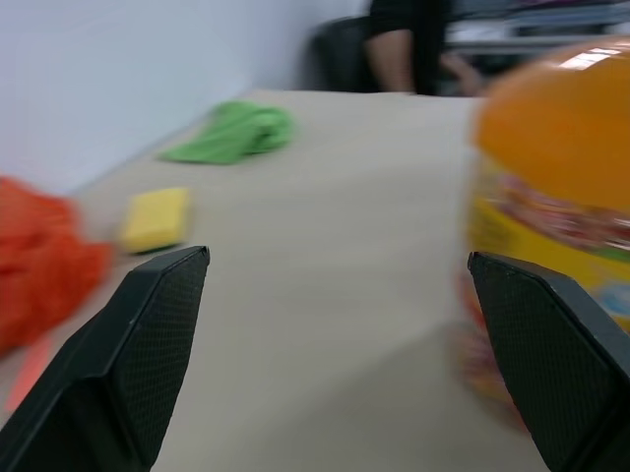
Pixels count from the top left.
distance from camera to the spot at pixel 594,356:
6 centimetres
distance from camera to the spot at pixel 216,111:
83 centimetres
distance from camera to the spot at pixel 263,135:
64 centimetres
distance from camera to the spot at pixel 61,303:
36 centimetres
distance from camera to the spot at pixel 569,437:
6 centimetres
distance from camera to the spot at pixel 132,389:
6 centimetres
